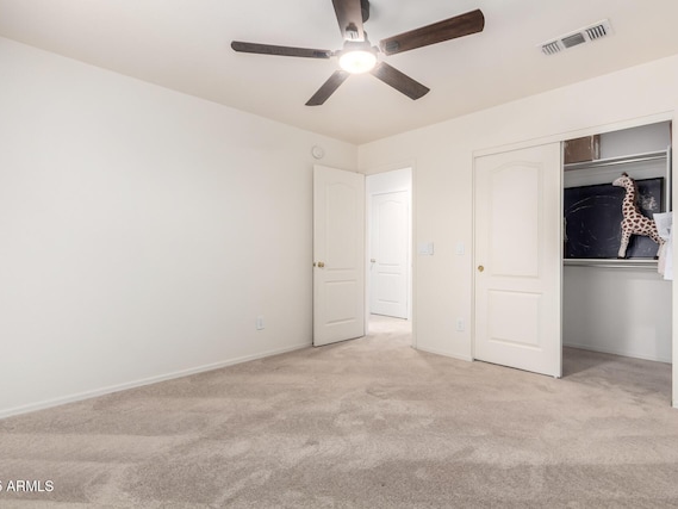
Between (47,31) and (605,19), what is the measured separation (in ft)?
11.4

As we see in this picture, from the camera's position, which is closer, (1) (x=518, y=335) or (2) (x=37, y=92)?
(2) (x=37, y=92)

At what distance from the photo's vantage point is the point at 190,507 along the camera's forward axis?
1.64m

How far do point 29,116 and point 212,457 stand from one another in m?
2.56

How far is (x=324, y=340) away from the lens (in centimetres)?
437

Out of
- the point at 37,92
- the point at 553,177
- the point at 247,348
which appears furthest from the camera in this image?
the point at 247,348

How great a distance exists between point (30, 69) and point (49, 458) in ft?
8.16

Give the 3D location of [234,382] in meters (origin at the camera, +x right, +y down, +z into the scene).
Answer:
(-0.88, 1.08, 3.16)

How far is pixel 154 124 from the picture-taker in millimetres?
3171

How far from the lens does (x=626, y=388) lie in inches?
116

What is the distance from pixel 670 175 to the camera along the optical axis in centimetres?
303

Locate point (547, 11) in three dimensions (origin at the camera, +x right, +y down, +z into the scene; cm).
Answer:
(121, -141, 212)

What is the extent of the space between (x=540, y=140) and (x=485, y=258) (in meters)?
1.17

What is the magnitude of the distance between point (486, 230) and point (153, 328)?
10.4ft

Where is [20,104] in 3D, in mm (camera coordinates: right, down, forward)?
(-2146, -1015, 2578)

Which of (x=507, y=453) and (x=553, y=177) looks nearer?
(x=507, y=453)

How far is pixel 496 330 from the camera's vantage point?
3.59m

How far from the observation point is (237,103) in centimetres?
353

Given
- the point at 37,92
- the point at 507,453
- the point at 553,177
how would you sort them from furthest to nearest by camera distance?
1. the point at 553,177
2. the point at 37,92
3. the point at 507,453

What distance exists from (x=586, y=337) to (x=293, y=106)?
4.11 m

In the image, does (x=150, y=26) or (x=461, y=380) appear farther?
(x=461, y=380)

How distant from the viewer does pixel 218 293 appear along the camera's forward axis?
3567 mm

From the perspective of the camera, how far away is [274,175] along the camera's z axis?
13.2 ft
